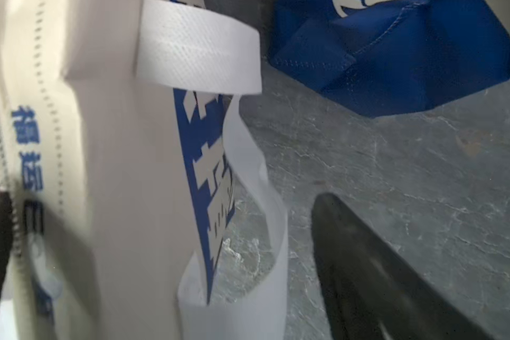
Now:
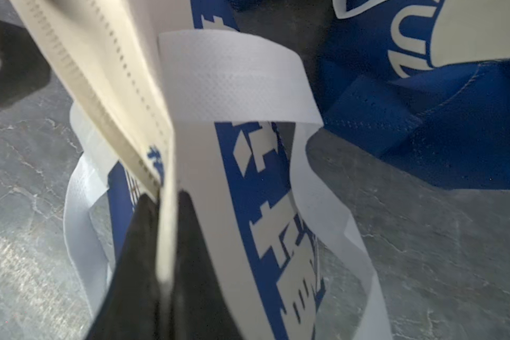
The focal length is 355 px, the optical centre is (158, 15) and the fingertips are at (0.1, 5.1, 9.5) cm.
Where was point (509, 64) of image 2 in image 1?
[426, 6]
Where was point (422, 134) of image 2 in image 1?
[354, 70]
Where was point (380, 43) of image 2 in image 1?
out of view
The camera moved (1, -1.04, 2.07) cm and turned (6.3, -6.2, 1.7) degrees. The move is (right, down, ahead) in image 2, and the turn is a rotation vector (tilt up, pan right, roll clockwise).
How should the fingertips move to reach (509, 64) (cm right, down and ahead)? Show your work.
In image 1: (426, 6)
Lens distortion: small, but non-square pixels can throw off triangulation
Depth ~ 18.5 cm
Right of the camera ~ 18.3 cm
Down from the camera ~ 2.4 cm
Offset = (right, down, depth) - fingertips = (18.3, 2.4, 18.5) - (0.1, 5.1, 9.5) = (18.2, -2.7, 9.0) cm
Between the fingers? no
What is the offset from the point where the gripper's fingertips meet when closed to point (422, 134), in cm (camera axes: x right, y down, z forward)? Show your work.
In image 1: (354, 70)
Lens distortion: small, but non-square pixels can throw off triangulation
Depth ~ 26.2 cm
Right of the camera ~ 19.5 cm
Down from the camera ~ 8.3 cm
Offset = (right, down, depth) - fingertips = (19.5, 8.3, 26.2) - (0.1, 5.1, 9.5) = (19.4, 3.2, 16.7) cm
Between the fingers? no
